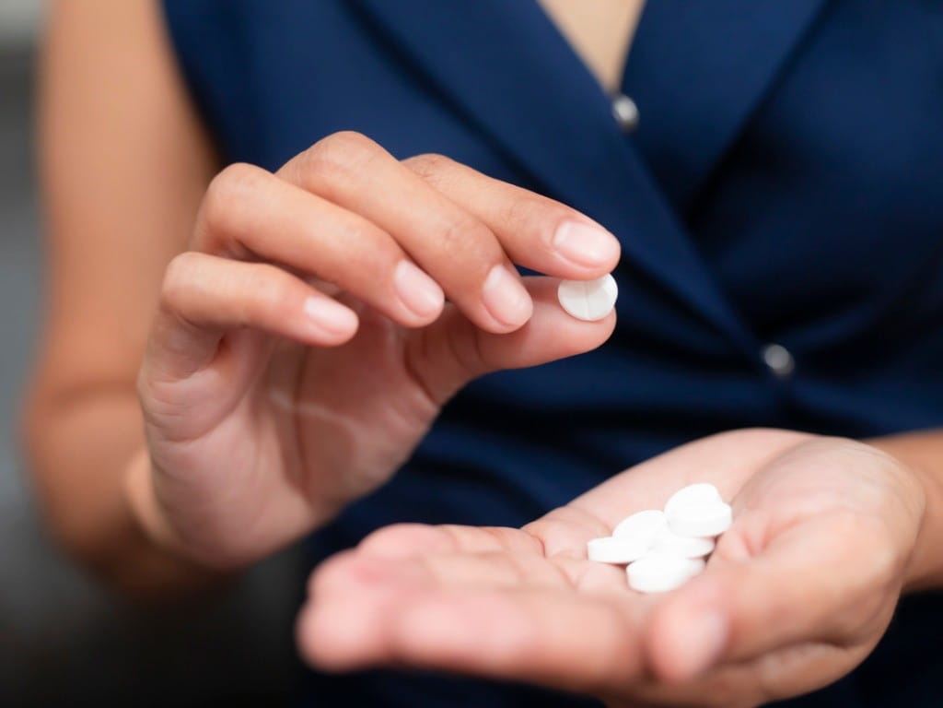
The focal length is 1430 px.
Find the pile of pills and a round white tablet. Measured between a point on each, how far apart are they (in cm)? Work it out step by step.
Pile of pills: at (667, 540), depth: about 28.7 cm
Round white tablet: at (662, 572), depth: about 27.3 cm
Gap across the image: about 0.5 cm
Depth gap = 28.7 - 27.3 = 1.4 cm
Total distance = sqrt(gap across the image^2 + depth gap^2) = sqrt(0.5^2 + 1.4^2) = 1.5 cm
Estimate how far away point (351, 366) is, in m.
0.34
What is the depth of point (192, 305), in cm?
28.4
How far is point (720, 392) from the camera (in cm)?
38.4
